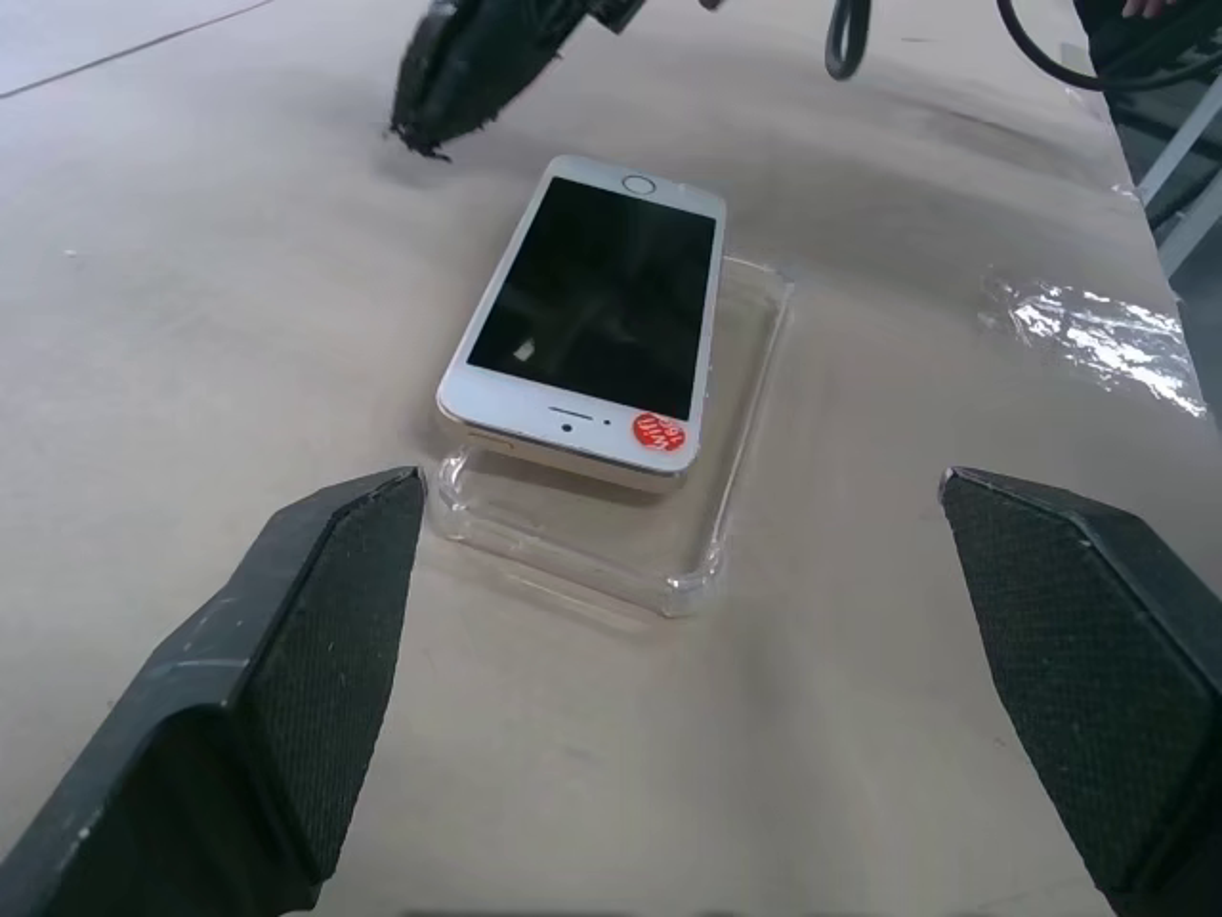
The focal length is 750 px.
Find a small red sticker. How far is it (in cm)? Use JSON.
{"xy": [657, 432], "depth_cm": 15.8}
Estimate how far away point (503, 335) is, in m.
0.17
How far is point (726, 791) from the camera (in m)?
0.12
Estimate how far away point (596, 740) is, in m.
0.12
